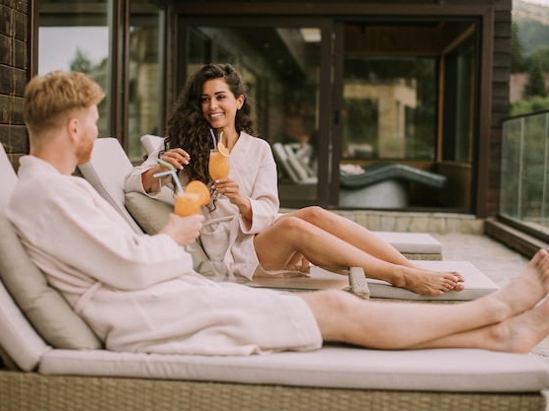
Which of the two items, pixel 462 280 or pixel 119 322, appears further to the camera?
pixel 462 280

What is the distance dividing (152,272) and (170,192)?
1546mm

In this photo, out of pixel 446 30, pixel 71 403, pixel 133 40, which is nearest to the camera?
pixel 71 403

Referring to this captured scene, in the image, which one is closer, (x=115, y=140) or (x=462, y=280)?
(x=462, y=280)

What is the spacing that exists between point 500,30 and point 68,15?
4.75 metres

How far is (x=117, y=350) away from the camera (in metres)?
2.09

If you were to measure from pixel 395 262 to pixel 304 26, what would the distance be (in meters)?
5.30

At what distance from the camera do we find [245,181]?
358cm

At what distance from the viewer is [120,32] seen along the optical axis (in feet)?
20.9

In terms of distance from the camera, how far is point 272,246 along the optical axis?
129 inches

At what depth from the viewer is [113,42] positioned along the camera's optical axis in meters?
6.29

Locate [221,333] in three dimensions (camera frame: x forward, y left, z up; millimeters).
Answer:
(2079, 136, -329)

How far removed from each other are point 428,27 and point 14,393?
33.2 feet

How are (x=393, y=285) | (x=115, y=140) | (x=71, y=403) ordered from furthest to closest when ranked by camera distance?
(x=115, y=140) → (x=393, y=285) → (x=71, y=403)

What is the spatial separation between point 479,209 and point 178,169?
5675 millimetres

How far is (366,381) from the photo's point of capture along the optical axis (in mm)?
1968

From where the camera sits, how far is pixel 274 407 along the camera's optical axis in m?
1.98

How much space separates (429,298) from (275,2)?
5.58m

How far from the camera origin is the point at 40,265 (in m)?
2.06

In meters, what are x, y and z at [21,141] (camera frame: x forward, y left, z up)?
(4.51, 1.41, 0.36)

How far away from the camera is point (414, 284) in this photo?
3175mm

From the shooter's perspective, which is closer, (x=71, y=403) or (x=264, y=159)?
(x=71, y=403)

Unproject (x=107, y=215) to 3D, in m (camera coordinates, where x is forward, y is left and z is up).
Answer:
(2.11, 0.44, -0.03)
